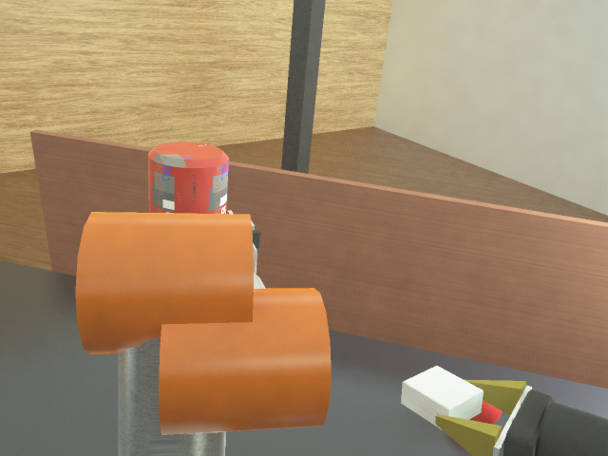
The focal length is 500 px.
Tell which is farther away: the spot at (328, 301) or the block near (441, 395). spot at (328, 301)
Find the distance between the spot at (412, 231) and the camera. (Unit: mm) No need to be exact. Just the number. 967
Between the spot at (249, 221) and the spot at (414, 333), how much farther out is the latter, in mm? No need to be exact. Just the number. 763
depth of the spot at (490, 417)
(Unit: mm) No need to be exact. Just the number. 715
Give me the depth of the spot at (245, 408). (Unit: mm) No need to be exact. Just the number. 277
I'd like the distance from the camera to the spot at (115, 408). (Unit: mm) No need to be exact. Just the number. 717
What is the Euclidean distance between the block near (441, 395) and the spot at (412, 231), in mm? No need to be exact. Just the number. 464
